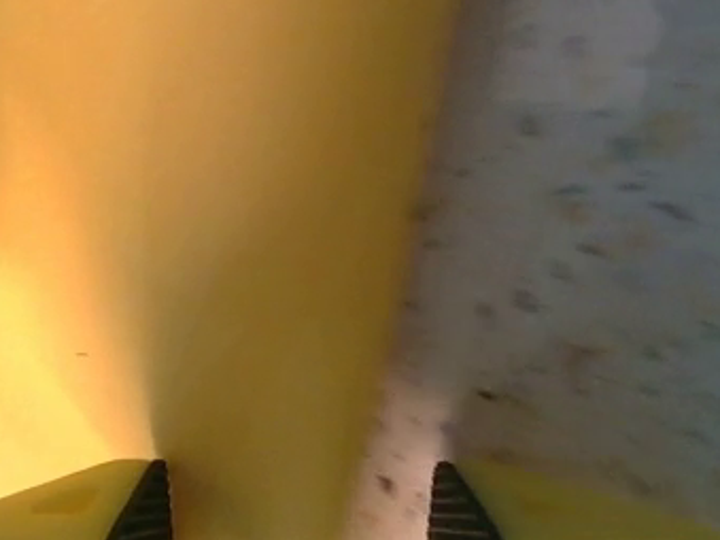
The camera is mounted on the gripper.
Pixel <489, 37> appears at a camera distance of 0.08 m.
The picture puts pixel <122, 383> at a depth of 0.11 m.
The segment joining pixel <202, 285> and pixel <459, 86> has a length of 0.04 m.
